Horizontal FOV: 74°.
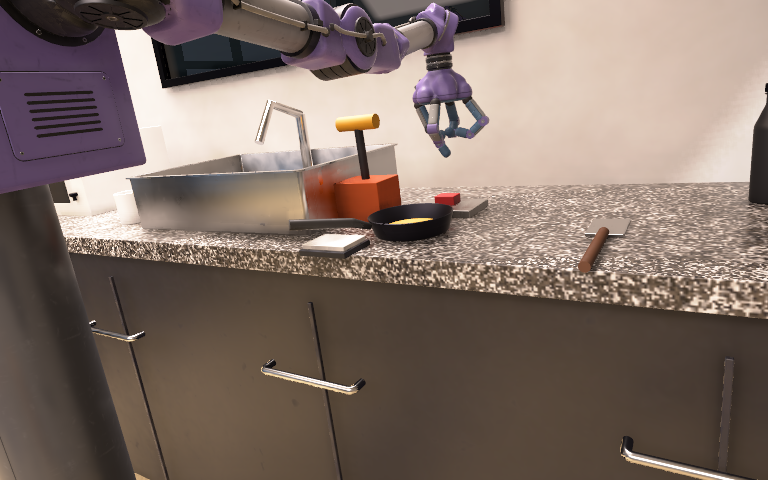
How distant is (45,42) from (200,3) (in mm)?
162

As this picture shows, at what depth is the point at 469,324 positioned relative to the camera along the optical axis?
0.906 m

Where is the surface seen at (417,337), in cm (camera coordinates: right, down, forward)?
(6.4, 18.7, 97.4)

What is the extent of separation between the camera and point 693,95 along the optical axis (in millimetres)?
1362

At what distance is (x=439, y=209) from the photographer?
1111 mm

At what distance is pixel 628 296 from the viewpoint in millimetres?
722

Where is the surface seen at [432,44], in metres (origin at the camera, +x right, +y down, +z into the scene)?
(0.102, -0.409, 1.064)

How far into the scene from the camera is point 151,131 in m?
1.984

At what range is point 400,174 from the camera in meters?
1.895

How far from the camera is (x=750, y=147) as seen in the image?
1332 mm

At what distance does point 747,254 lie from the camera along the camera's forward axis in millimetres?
727

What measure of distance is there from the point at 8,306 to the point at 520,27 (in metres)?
1.460

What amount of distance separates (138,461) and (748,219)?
188.8cm

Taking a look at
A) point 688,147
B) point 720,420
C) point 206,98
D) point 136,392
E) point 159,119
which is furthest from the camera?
point 159,119

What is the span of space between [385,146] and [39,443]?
3.270 feet

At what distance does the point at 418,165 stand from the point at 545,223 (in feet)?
2.923

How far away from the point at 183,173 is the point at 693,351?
138.8 centimetres

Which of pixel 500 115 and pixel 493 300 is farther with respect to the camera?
pixel 500 115

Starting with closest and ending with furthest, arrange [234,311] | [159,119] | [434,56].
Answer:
[434,56] → [234,311] → [159,119]

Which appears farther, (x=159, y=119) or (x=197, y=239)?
(x=159, y=119)

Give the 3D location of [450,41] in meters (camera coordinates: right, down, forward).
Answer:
(0.144, -0.430, 1.100)

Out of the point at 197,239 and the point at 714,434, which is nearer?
the point at 714,434

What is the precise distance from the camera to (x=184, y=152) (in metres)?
2.478
